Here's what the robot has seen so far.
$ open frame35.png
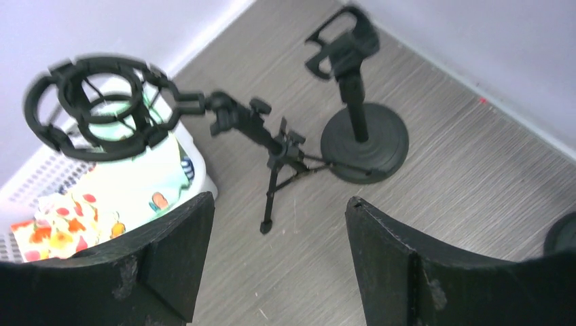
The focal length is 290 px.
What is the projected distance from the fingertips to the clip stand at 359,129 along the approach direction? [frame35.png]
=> About 169 mm.
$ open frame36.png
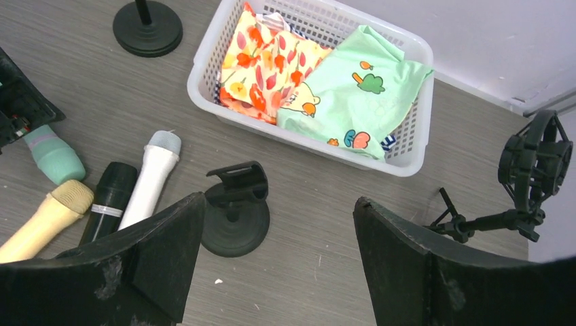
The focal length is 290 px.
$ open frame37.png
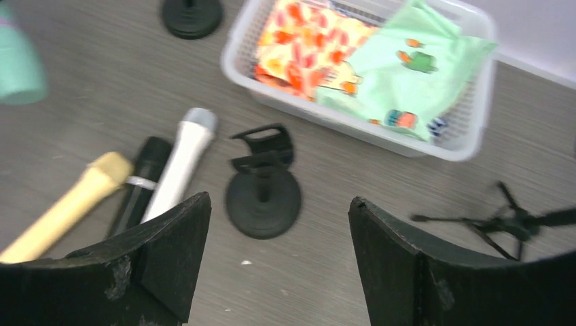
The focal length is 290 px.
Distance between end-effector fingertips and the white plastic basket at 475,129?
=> About 341 mm.
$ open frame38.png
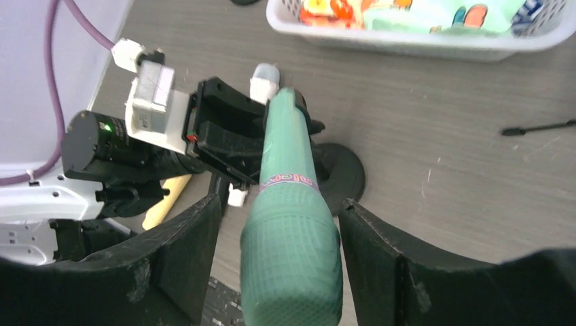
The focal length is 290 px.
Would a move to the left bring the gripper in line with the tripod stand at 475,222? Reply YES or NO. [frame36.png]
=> NO.
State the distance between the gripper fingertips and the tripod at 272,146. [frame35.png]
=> About 152 mm.
